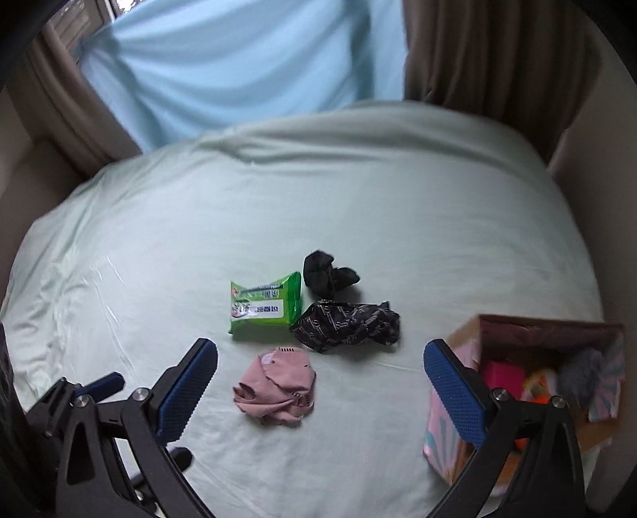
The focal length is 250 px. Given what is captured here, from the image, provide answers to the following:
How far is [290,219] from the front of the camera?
1.296ft

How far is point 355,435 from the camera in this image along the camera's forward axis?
0.239 meters

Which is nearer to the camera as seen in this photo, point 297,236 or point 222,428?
point 222,428

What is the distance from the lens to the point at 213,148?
537 millimetres

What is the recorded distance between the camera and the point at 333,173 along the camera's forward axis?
429 millimetres

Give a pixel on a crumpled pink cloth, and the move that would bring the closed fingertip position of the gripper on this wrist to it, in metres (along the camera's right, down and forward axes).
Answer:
(276, 389), offset (-0.049, 0.101, 0.132)

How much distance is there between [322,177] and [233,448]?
0.460 meters

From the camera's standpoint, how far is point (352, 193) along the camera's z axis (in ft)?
1.312

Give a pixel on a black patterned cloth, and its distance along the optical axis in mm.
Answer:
[348,325], 265 mm

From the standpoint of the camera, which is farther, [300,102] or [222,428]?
[300,102]

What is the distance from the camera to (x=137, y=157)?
66.4 cm

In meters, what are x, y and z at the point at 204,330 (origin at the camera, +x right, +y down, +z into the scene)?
(-0.169, 0.088, 0.329)

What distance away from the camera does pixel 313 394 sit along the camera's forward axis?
0.271 metres

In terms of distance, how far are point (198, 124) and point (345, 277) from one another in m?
0.925

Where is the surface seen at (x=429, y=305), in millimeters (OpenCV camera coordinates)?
(147, 44, 295)

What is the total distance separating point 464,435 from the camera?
62 millimetres

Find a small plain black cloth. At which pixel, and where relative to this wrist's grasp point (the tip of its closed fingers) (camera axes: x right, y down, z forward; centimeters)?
[328,273], offset (1.2, -3.4, 18.4)

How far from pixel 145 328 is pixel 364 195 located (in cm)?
44.8

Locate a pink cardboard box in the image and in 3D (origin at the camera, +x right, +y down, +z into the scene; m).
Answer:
[442,425], at (0.124, 0.153, 0.184)

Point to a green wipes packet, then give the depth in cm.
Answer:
(264, 305), 30.1 cm

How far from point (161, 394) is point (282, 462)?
256mm

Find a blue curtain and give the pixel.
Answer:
(238, 59)
